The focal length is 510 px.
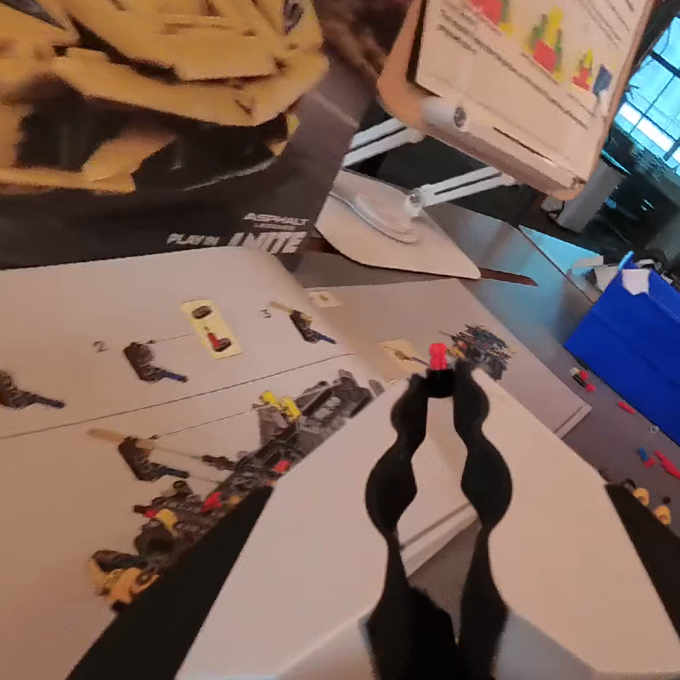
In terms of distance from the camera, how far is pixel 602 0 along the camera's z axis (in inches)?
18.35

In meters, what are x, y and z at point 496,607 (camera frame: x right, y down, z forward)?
(0.022, 0.038, 0.064)

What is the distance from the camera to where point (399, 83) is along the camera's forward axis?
36.7cm

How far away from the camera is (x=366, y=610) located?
6.6 centimetres

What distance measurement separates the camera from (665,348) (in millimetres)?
494

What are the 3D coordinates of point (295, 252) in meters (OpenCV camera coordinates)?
(-0.023, -0.053, 0.378)

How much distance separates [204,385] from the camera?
0.248 m

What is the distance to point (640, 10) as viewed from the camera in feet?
1.671

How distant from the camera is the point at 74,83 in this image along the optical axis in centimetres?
23.9

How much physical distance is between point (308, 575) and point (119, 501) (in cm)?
14.1

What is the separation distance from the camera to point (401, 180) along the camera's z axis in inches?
132.93

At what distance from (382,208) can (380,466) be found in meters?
0.490

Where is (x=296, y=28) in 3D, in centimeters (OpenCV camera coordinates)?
(-1.3, -13.7, 27.8)

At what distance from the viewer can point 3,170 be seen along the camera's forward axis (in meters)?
0.243
